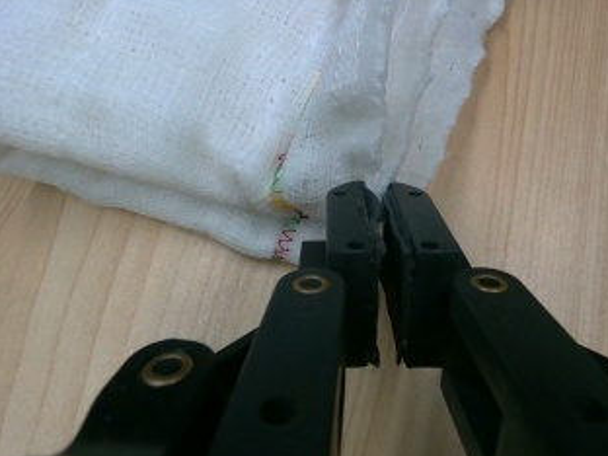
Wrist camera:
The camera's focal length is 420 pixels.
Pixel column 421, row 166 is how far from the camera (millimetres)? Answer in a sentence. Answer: Looking through the camera, pixel column 421, row 166 is about 113 mm away.
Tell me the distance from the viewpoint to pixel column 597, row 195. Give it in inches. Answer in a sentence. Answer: From the lens, pixel column 597, row 195 is about 4.3 in away.
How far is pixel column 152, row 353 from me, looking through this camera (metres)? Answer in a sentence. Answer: Measured from the camera, pixel column 152, row 353 is 0.064 m away.
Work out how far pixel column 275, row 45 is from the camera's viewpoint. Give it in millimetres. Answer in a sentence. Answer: The distance from the camera to pixel column 275, row 45 is 107 mm.
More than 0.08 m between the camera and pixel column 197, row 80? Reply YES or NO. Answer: YES
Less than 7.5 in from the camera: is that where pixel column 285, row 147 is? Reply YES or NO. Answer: YES
